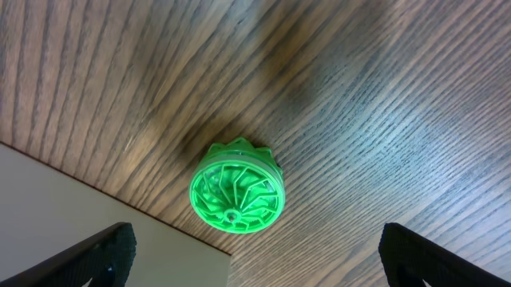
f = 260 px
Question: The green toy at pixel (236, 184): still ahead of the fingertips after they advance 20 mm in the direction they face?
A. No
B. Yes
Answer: B.

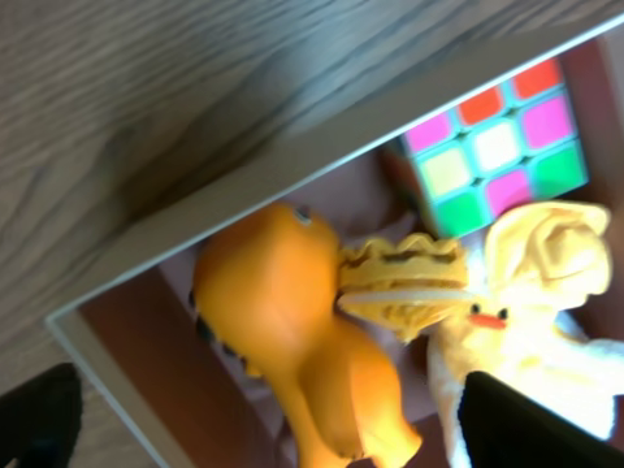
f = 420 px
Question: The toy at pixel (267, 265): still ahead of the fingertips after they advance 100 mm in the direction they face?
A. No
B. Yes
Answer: A.

